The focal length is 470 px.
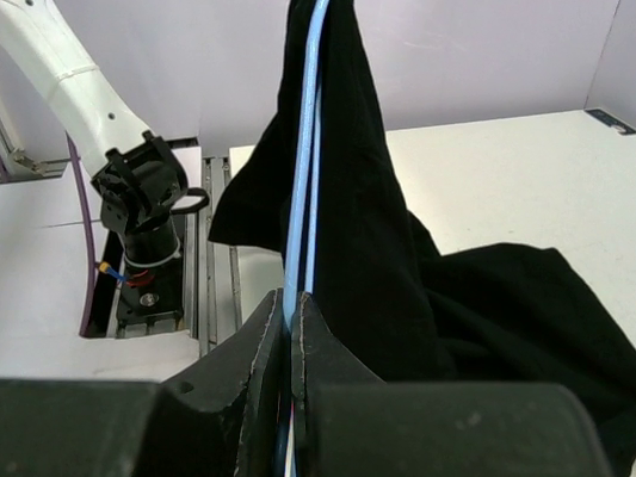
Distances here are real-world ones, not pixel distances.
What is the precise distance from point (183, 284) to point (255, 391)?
1.565 feet

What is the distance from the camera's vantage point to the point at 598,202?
2.110 feet

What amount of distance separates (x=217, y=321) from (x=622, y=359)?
37.1 centimetres

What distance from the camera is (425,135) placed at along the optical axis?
0.820 metres

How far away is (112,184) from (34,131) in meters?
0.400

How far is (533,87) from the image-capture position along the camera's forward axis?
0.877 metres

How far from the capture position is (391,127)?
87.1cm

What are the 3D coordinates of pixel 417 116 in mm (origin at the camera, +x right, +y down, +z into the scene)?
(182, -224, 867)

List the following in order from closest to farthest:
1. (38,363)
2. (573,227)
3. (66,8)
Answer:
(38,363), (573,227), (66,8)

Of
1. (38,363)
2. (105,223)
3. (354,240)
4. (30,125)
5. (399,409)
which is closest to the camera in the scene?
(399,409)

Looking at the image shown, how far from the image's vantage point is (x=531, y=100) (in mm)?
891

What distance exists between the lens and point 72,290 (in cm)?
53.1

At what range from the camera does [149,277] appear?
52.7 centimetres

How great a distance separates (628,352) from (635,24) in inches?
26.28

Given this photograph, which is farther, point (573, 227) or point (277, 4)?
point (277, 4)

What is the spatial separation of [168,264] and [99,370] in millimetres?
146

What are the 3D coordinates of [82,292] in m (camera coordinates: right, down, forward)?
(-0.270, 0.062, 0.529)

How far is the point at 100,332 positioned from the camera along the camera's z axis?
0.479 m

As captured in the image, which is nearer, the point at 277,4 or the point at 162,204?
the point at 162,204

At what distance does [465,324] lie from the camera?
1.397ft

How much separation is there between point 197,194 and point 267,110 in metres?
0.316

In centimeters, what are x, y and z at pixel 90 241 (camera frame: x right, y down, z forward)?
(-28.1, 0.4, 56.9)

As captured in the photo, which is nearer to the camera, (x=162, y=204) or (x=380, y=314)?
(x=380, y=314)
